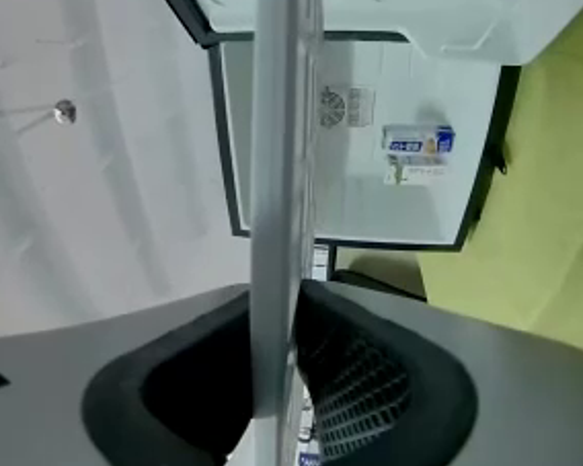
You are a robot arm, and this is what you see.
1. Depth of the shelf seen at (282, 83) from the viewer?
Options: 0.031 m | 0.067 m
0.067 m
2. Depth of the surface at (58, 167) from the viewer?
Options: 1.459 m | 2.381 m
2.381 m
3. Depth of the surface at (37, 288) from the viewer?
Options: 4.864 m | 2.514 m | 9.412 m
2.514 m
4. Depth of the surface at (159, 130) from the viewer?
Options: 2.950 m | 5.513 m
2.950 m
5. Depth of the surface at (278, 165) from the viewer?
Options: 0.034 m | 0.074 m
0.074 m
